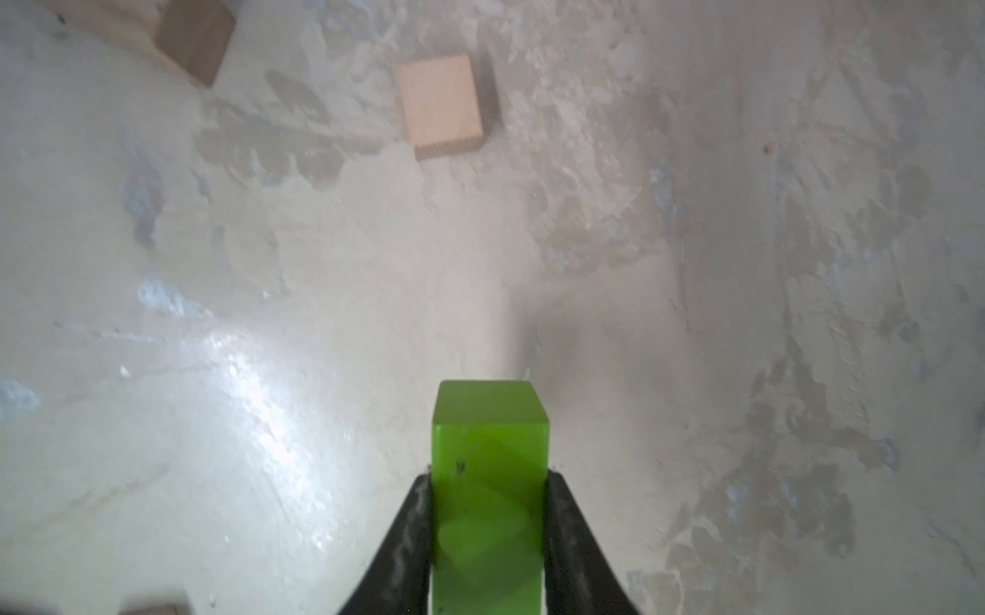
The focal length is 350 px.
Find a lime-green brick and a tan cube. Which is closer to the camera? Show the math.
Lime-green brick: at (490, 428), depth ≈ 8.6 cm
Tan cube: at (439, 97), depth ≈ 13.5 cm
Compare the depths: 8.6 < 13.5
Closer: lime-green brick
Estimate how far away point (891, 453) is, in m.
0.206
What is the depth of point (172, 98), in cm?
14.0
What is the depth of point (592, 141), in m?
0.165
